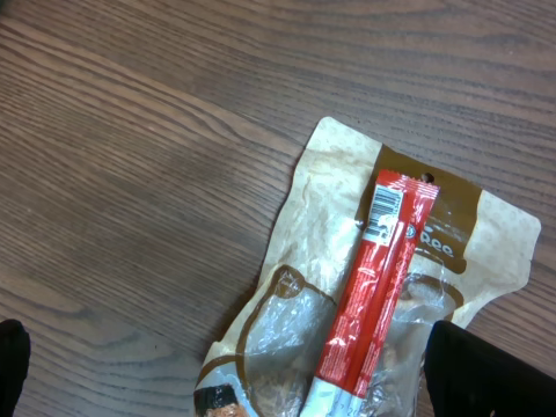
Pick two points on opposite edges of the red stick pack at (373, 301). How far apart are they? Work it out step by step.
Physical size ~ 2.8 cm
Edges: (344, 292), (394, 309)
Size in the image = sqrt((394 - 344)**2 + (309 - 292)**2) = 53 px
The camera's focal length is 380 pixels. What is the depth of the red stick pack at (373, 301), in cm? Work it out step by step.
Distance from the camera = focal length * physical size / size in the image = 380 * 2.8 / 53 = 20.1 cm
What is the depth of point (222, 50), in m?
0.258
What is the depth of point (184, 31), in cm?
26.0
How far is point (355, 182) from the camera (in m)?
0.237
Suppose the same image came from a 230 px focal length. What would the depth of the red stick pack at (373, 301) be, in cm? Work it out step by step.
Distance from the camera = focal length * physical size / size in the image = 230 * 2.8 / 53 = 12.2 cm
